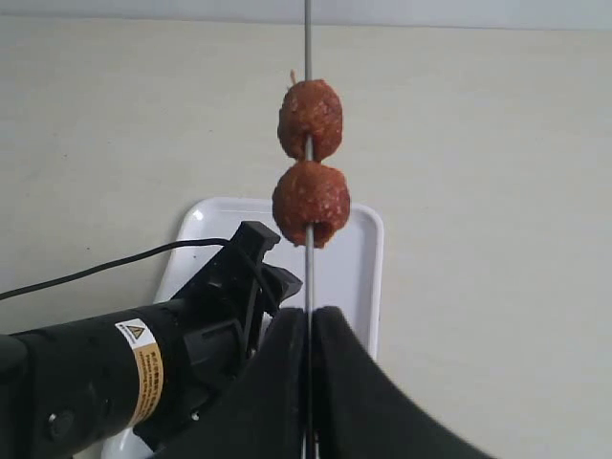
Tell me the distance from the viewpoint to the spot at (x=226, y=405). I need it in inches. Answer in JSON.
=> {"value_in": 3.0}
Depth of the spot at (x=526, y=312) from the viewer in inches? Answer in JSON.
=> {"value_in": 14.7}
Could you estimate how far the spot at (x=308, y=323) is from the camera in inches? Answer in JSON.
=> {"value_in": 4.2}
